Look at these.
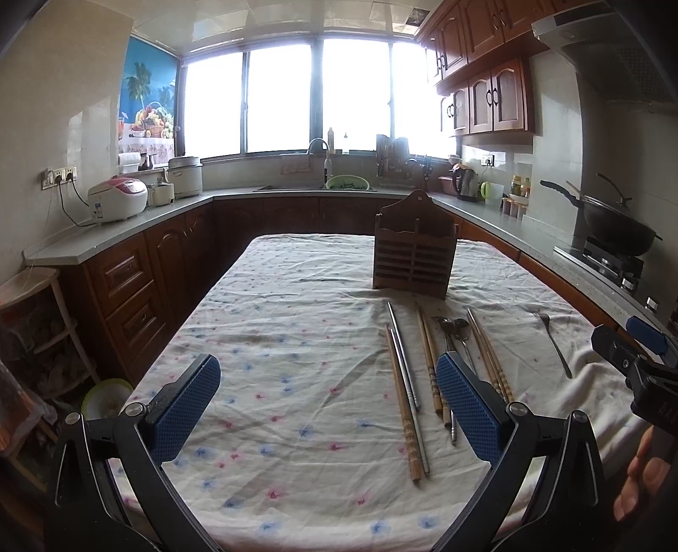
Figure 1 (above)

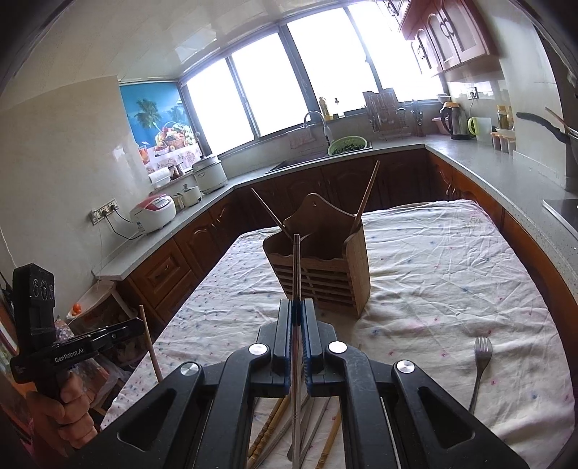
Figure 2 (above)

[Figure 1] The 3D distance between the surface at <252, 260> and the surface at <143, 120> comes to 76.0 inches.
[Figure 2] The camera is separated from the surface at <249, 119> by 80.0 inches.
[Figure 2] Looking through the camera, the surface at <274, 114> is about 77.2 inches away.
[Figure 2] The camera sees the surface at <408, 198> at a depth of 51.4 inches.
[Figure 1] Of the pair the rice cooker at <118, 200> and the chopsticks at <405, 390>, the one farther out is the rice cooker.
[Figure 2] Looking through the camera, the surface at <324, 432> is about 7.6 inches away.
